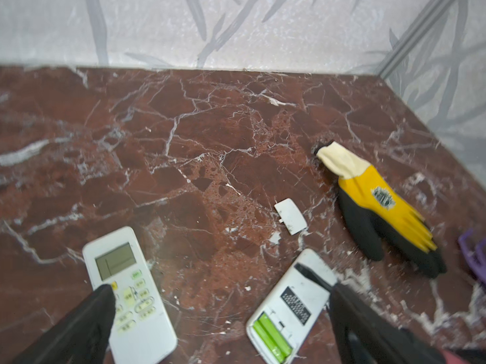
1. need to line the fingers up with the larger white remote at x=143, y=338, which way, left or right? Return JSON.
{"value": "left"}
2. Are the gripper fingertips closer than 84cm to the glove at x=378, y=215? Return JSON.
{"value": true}
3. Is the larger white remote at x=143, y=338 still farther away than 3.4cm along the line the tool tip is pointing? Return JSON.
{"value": true}
